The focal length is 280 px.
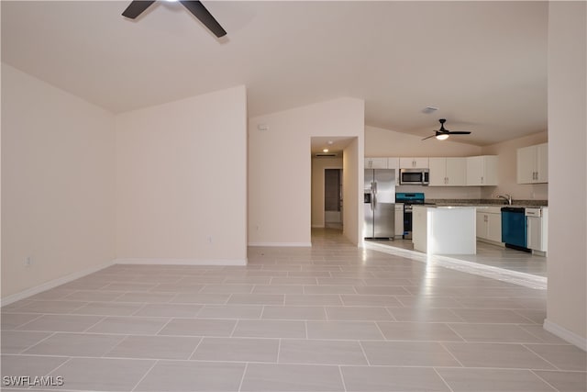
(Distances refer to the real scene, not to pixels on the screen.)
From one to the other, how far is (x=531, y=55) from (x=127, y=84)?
511 centimetres

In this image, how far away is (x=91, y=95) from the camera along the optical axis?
3555mm

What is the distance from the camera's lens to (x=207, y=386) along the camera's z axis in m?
1.51

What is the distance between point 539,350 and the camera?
1.88 m

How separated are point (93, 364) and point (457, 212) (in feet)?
17.8

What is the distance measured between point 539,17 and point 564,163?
183 cm

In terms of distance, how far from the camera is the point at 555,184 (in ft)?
6.82

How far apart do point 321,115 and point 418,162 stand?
3.16m

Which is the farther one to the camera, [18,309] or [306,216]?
[306,216]

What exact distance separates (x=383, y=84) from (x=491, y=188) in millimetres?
4789

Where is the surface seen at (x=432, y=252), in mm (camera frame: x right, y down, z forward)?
(2511, 1011, 4988)

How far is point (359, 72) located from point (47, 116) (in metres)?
4.08

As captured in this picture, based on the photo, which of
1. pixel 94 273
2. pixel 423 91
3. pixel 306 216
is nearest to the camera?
pixel 94 273

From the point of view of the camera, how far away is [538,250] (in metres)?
4.89

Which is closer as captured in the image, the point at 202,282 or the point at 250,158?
the point at 202,282

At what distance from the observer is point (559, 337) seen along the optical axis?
2045 mm

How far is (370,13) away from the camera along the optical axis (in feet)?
9.16

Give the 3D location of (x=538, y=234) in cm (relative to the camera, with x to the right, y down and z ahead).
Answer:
(439, 69, 493)

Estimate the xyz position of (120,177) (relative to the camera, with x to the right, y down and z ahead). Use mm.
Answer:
(-2691, -286, 4297)

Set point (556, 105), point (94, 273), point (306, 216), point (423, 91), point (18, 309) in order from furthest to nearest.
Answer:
point (306, 216) → point (423, 91) → point (94, 273) → point (18, 309) → point (556, 105)

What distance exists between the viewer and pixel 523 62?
3.68 m

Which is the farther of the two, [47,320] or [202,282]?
[202,282]

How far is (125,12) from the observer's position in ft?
6.61
